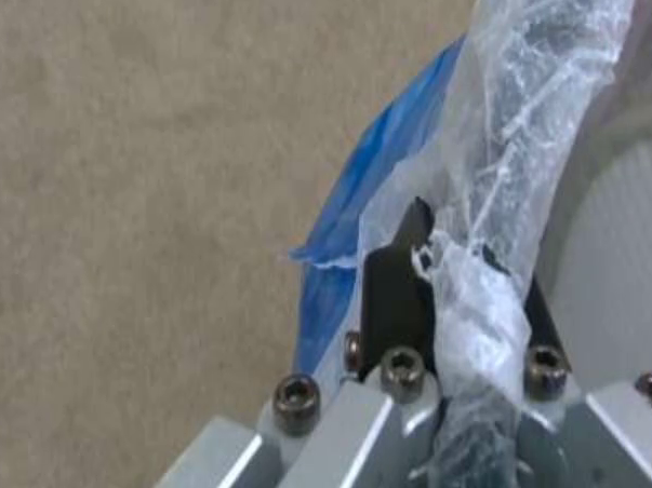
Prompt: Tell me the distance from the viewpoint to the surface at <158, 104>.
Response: Estimated at 54.4 cm.

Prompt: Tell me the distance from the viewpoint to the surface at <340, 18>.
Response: Estimated at 60.5 cm.

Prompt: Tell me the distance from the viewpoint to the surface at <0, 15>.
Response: Estimated at 56.3 cm.

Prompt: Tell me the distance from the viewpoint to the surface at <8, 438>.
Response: Estimated at 41.6 cm.

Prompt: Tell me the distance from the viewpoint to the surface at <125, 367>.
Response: Estimated at 44.5 cm.

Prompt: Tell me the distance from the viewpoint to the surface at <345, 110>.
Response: Estimated at 55.8 cm.

